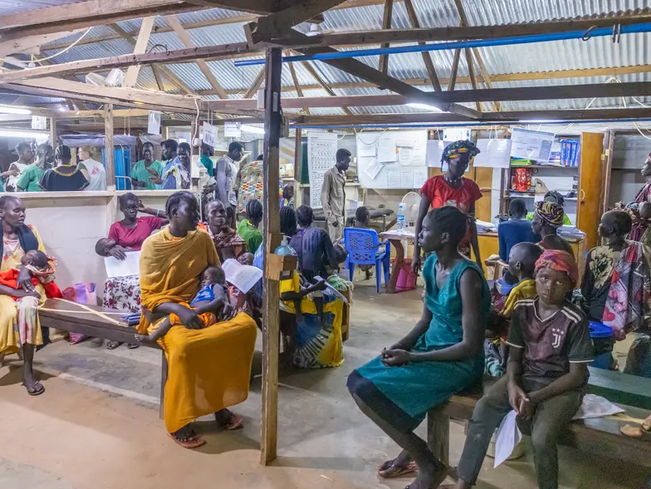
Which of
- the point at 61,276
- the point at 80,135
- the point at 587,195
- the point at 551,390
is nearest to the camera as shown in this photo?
the point at 551,390

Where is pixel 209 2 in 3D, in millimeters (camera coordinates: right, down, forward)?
(-532, -1110, 2365)

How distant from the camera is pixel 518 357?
2668 mm

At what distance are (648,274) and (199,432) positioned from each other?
10.9 feet

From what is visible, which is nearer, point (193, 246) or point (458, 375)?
point (458, 375)

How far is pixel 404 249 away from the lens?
8853 mm

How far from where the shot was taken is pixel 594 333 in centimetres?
358

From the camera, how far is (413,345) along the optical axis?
10.0 feet

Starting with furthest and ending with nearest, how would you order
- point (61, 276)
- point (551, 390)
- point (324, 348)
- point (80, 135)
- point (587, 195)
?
point (80, 135) → point (587, 195) → point (61, 276) → point (324, 348) → point (551, 390)

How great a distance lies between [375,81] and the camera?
3.80 metres

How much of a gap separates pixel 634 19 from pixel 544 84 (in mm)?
5992

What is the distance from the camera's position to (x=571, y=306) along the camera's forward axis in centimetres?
258

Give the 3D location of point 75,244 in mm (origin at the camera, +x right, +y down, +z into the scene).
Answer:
(-2807, 4, 5752)

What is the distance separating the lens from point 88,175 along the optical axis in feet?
21.3

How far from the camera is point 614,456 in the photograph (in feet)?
7.88

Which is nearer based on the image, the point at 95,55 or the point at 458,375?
the point at 458,375

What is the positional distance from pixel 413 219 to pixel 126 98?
5.32 metres

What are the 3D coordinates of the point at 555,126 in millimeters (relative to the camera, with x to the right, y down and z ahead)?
(3811, -1954, 8761)

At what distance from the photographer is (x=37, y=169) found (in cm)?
638

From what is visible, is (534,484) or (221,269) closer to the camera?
(534,484)

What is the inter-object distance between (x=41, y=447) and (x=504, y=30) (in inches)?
144

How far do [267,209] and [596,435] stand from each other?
2020 mm

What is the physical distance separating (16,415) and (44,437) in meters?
0.48
